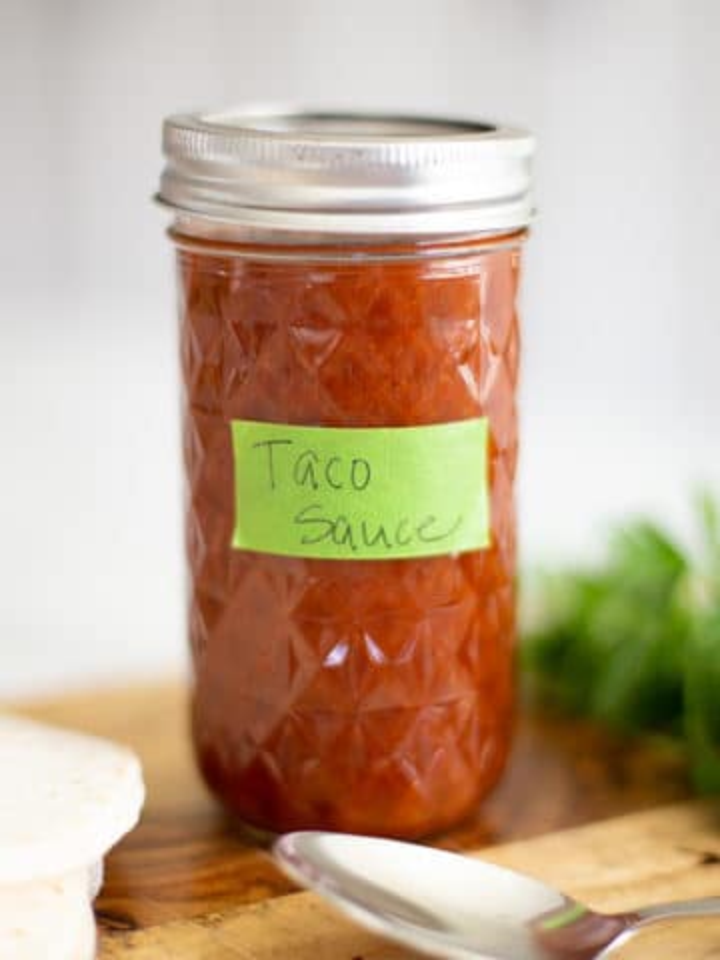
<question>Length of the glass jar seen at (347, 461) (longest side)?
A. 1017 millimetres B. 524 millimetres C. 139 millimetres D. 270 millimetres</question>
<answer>C. 139 millimetres</answer>
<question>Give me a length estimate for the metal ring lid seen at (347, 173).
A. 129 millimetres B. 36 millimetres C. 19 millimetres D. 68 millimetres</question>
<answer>D. 68 millimetres</answer>
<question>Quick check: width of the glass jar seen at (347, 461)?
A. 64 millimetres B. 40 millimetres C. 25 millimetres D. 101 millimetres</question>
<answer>A. 64 millimetres</answer>
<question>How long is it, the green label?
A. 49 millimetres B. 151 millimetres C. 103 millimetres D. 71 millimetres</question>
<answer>A. 49 millimetres</answer>
